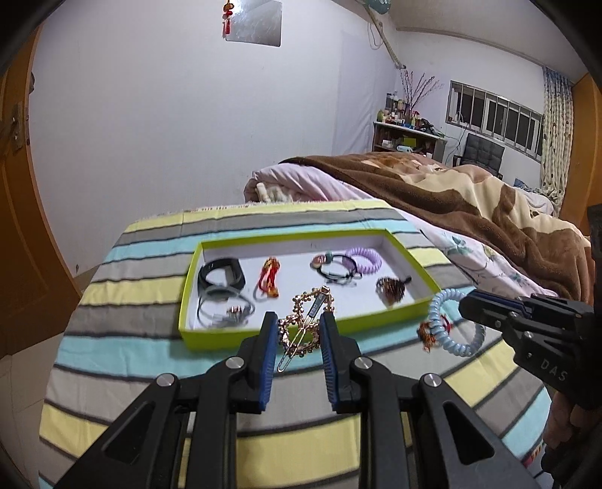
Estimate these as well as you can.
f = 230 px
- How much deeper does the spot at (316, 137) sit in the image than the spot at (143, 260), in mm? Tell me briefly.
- The spot at (316, 137) is 1357 mm farther back.
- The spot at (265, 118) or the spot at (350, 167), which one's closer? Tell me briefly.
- It's the spot at (350, 167).
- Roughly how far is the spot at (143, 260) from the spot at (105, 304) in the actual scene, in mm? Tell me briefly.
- About 100 mm.
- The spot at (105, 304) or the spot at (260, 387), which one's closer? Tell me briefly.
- The spot at (260, 387), by the look of it.
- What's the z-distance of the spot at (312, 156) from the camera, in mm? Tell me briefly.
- Its depth is about 755 mm.
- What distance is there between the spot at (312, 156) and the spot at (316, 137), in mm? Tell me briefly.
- Straight line: 1091 mm.
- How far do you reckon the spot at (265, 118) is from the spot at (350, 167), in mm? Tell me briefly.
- roughly 881 mm
